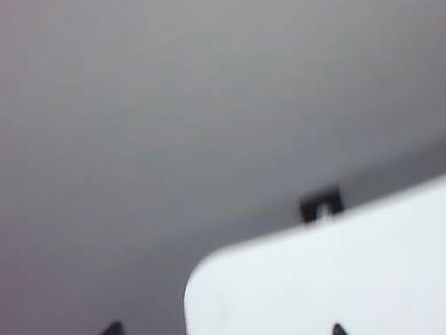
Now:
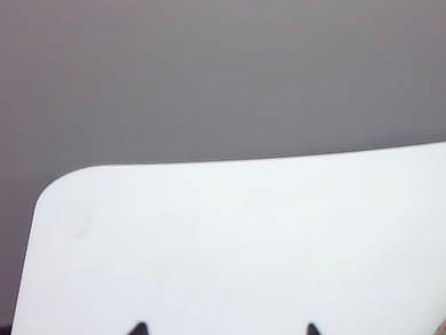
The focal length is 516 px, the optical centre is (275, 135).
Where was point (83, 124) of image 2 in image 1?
[193, 191]
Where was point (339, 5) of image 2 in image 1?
[383, 32]
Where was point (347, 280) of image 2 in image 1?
[440, 322]
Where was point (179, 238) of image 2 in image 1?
[299, 309]
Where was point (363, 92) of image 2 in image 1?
[428, 96]
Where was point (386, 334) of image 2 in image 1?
out of view
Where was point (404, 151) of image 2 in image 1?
out of view
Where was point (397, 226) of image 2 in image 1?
out of view
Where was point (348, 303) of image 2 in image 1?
out of view
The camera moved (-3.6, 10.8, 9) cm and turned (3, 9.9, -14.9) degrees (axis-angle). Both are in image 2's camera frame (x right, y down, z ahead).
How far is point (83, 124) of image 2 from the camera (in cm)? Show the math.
In image 1: (193, 191)
Lens distortion: small
With the camera's turn undone = (193, 191) rotated by (-3, -9.9, 14.9) degrees = (82, 185)
Parallax in y = 185 - 124 = 61 px
Pixels from centre = 185 - 135 = 50 px
Depth = (focal length * move down - pixels from centre * move ahead) / parallax = (516 * 10.8 - 50 * 9) / 61 = (5572.8 - 450) / 61 = 5122.8 / 61 = 84.0 cm
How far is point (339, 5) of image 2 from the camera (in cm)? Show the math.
In image 1: (383, 32)
Lens distortion: small
With the camera's turn undone = (383, 32) rotated by (-3, -9.9, 14.9) degrees = (311, 81)
Parallax in y = 81 - 5 = 76 px
Pixels from centre = 81 - 135 = -54 px
Depth = (focal length * move down - pixels from centre * move ahead) / parallax = (516 * 10.8 - (-54) * 9) / 76 = (5572.8 - (-486)) / 76 = 6058.8 / 76 = 79.7 cm
